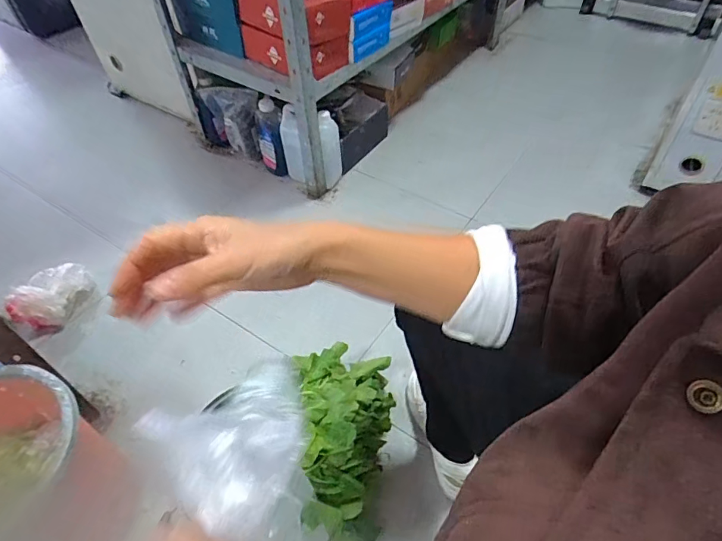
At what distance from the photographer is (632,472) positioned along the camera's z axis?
14.9cm

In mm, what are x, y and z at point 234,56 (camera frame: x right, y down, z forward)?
(-319, -546, 1180)

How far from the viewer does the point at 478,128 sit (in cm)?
161.4

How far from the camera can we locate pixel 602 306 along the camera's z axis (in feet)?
0.904

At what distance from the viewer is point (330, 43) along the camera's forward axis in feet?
3.439

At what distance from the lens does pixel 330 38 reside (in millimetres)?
1045

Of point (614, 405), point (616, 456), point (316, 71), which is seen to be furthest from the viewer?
point (316, 71)

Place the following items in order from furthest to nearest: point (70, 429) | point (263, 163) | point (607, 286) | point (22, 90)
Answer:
point (22, 90)
point (263, 163)
point (70, 429)
point (607, 286)

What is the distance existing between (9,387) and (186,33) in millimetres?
966

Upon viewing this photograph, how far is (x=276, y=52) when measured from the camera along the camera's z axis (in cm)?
107.9

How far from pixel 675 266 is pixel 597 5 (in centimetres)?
242.3

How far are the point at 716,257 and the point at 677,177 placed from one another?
1.260 meters

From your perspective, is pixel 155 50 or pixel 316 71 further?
pixel 155 50

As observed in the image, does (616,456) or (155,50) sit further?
(155,50)

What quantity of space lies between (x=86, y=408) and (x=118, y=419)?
6.1 centimetres

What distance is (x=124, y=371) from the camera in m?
0.949

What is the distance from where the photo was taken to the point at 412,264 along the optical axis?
325 mm

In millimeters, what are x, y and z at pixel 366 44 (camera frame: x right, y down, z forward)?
(17, -561, 1129)

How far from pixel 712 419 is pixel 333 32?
1.092 metres

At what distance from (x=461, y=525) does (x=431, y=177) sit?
126.4 centimetres

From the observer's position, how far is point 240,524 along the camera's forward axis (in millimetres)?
325

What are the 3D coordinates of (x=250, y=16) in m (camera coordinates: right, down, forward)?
(-0.252, -0.589, 1.068)

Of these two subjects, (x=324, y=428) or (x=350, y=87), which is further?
(x=350, y=87)
